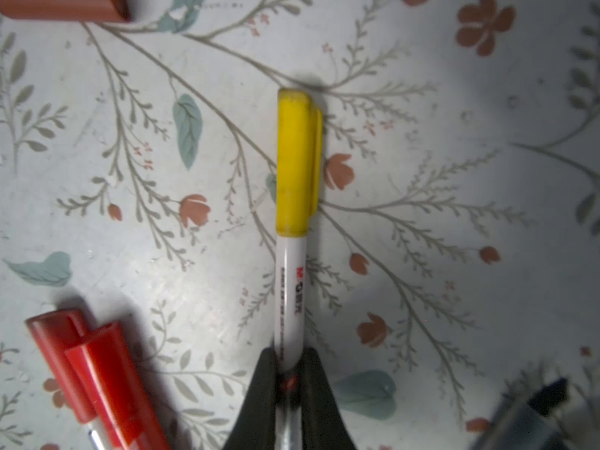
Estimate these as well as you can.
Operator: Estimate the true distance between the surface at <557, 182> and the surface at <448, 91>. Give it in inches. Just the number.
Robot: 1.8
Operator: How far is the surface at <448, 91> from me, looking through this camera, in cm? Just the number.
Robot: 8.2
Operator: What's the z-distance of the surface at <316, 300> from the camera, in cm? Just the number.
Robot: 9.4
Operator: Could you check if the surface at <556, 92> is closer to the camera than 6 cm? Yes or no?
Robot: No
